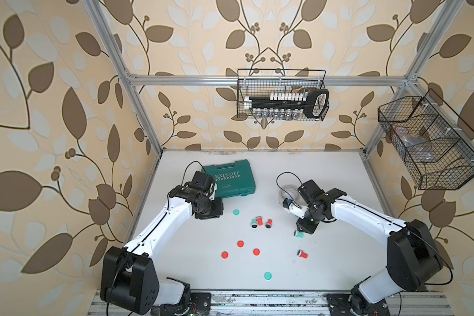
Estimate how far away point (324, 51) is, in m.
0.85
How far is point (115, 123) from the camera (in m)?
0.89
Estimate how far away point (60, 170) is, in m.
0.63
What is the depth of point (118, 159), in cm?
90.2
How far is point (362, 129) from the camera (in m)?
1.15
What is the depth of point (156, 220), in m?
0.51
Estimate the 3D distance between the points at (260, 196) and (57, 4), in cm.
96.4
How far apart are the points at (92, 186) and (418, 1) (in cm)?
127.7
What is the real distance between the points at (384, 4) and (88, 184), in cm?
117.7
